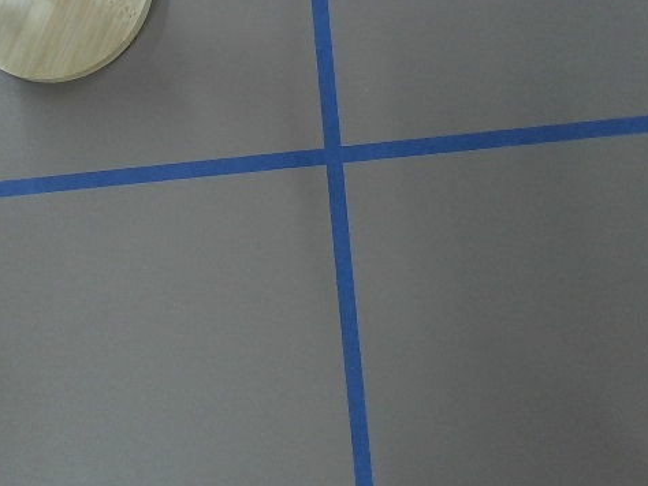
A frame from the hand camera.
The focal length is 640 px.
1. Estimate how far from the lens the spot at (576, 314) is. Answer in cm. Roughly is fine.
Looks like 38 cm.
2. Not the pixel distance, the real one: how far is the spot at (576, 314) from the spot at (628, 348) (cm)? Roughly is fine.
Somewhere around 3 cm.
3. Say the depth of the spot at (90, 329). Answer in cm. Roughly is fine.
It's roughly 38 cm from the lens.
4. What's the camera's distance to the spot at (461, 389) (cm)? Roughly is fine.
Looks like 38 cm.
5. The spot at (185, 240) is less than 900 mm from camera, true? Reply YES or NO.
YES
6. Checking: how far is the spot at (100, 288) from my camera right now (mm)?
It's roughly 385 mm from the lens.
